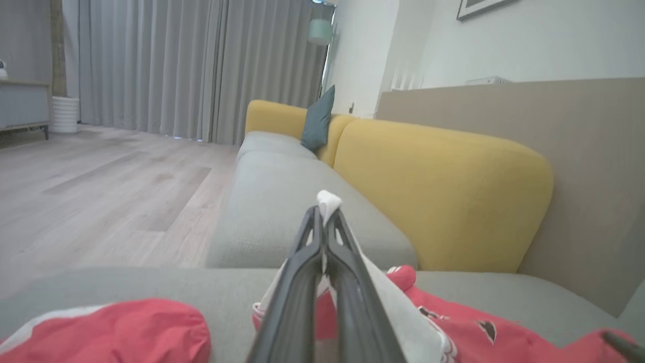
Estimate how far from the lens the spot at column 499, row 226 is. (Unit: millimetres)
648
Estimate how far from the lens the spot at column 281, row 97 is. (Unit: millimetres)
3484
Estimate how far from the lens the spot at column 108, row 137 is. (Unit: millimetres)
2568
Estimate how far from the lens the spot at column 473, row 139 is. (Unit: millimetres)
687
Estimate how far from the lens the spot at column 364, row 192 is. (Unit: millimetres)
1159
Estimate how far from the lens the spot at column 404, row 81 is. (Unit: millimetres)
1768
